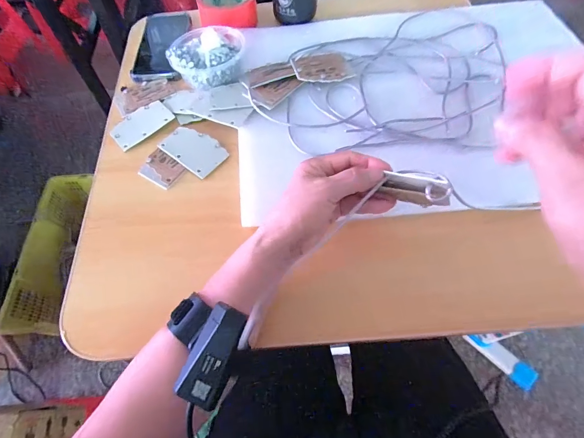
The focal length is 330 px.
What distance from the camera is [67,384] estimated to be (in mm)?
909

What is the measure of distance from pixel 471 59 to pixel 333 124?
0.236m

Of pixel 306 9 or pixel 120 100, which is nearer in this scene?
pixel 120 100

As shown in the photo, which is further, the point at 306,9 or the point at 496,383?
the point at 496,383

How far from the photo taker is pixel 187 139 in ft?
1.411

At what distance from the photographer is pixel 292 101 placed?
0.458 m

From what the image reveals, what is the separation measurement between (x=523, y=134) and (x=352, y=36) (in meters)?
0.414

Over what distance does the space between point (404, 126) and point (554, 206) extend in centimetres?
27.2

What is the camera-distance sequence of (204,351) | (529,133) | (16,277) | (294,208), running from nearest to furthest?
(529,133) → (204,351) → (294,208) → (16,277)

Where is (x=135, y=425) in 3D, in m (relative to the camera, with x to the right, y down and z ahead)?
(-0.124, 0.163, 0.250)

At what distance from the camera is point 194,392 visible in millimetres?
225

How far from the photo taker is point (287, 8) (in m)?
0.538

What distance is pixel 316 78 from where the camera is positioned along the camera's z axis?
1.513ft

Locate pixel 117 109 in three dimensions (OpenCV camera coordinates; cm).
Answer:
(-26.1, -16.4, 47.0)

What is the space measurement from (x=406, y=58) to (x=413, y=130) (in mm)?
149

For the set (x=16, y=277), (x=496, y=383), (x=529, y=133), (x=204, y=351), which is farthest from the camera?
(x=496, y=383)

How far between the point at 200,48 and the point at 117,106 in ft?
0.499

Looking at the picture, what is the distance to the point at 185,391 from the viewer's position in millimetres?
225

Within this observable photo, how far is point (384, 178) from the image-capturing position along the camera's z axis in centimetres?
31.0

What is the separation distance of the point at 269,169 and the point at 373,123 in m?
0.152

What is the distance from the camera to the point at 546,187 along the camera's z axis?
186mm

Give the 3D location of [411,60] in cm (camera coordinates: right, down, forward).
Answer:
(17.4, -23.5, 50.4)

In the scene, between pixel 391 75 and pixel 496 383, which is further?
pixel 496 383
